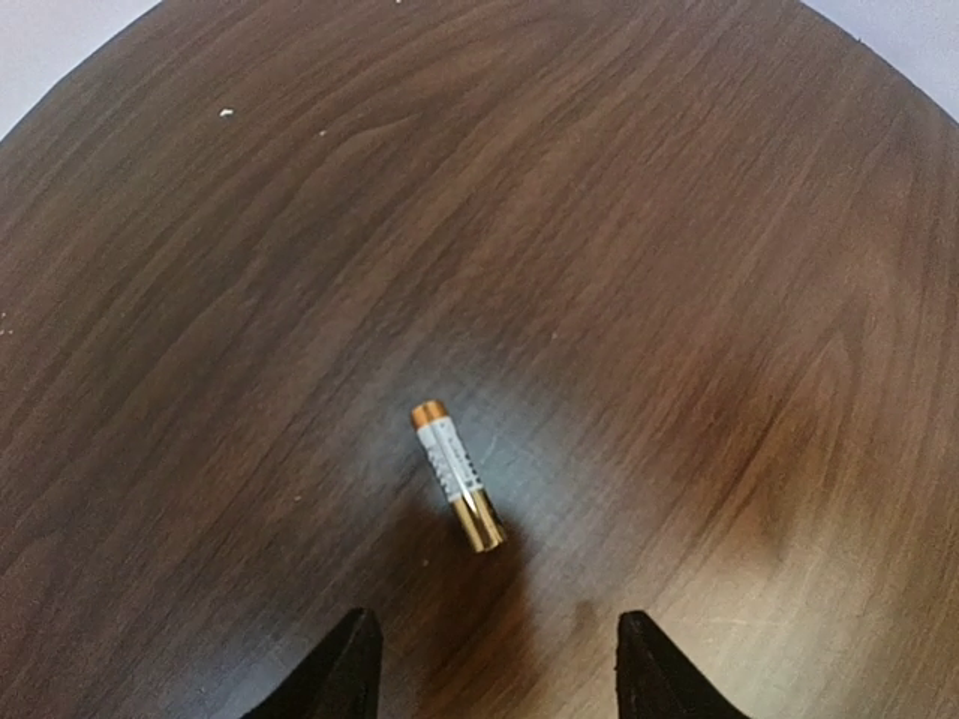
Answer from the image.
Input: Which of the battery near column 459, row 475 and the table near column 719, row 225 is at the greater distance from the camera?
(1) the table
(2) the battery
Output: 1
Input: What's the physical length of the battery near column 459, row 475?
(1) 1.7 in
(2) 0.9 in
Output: 1
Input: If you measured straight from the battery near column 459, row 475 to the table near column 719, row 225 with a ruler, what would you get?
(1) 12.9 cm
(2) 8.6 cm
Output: 1
